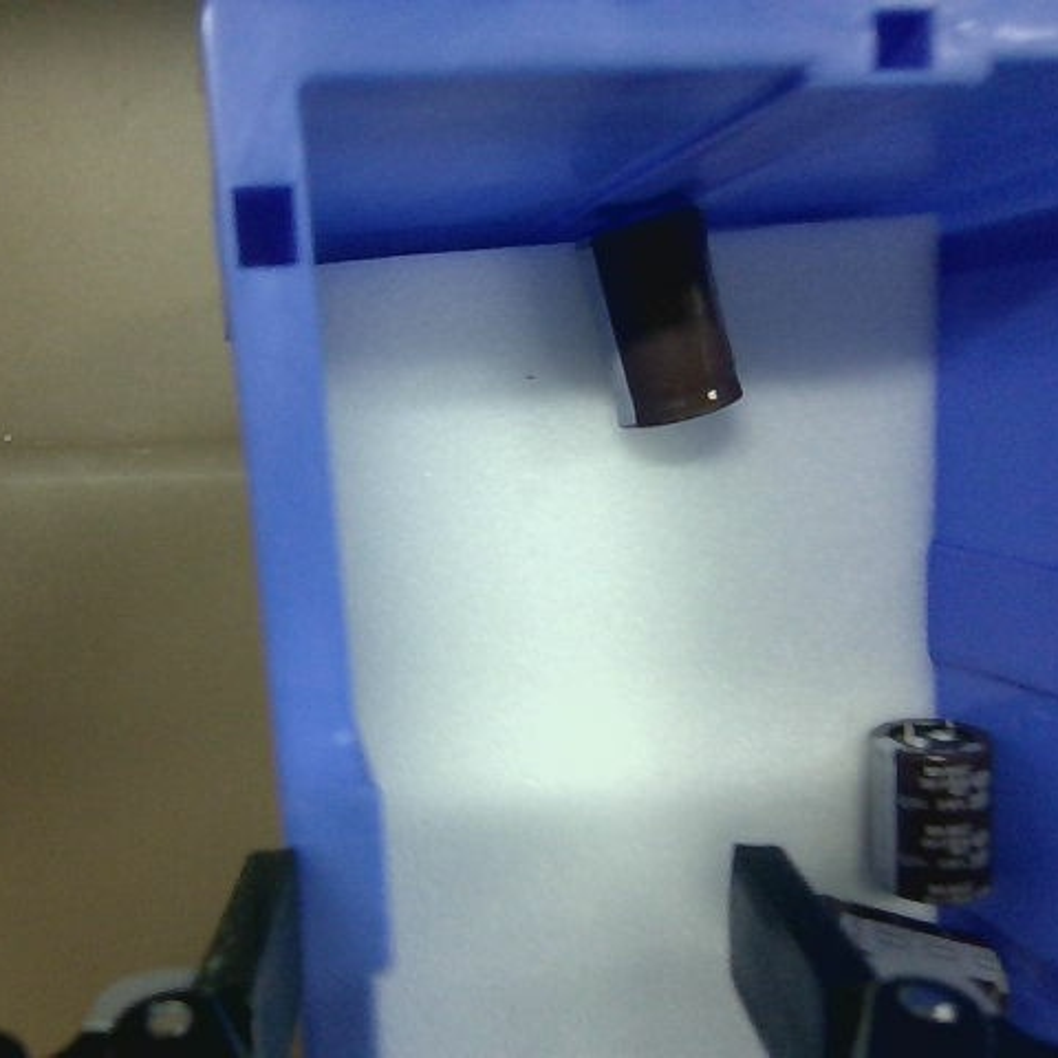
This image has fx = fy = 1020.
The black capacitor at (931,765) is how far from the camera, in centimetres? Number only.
26.0
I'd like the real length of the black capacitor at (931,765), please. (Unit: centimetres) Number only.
4.7
